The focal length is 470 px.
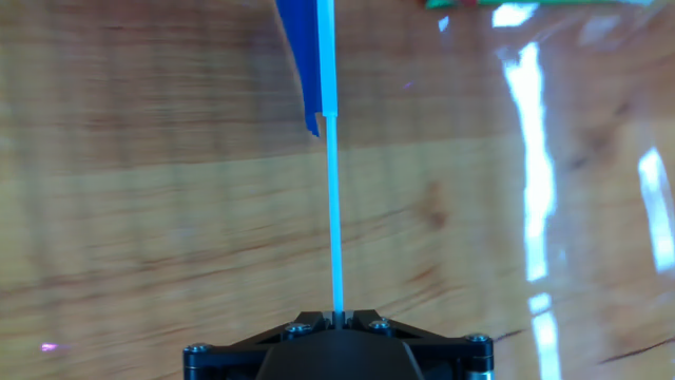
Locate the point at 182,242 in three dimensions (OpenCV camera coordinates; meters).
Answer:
(-0.144, 0.041, 0.432)

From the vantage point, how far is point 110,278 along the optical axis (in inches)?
16.41

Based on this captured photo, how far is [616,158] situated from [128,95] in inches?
20.63

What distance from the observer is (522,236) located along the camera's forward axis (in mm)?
520

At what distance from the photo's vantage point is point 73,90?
407 millimetres

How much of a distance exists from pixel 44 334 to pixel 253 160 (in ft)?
0.754

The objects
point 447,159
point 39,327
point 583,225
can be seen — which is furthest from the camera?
point 583,225

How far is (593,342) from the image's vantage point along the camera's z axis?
54.1 cm

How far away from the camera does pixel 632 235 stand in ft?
1.829

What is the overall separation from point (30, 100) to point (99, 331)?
8.05 inches

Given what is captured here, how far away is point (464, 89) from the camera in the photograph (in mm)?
504

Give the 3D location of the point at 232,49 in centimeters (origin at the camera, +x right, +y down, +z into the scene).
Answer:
(-10.1, -13.7, 44.3)

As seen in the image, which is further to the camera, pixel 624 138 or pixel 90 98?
pixel 624 138

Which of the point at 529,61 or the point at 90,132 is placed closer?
the point at 90,132

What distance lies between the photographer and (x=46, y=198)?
0.403 metres

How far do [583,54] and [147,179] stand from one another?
1.590ft

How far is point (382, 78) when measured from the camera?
481mm

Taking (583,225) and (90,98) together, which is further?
(583,225)

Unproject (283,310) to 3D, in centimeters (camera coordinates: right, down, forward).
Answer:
(-5.6, 10.9, 45.5)

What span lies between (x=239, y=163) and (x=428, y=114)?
199 millimetres

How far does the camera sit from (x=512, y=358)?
51.5 cm

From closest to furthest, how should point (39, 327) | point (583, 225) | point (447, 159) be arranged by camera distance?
point (39, 327)
point (447, 159)
point (583, 225)

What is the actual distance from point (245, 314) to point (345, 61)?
0.262 meters
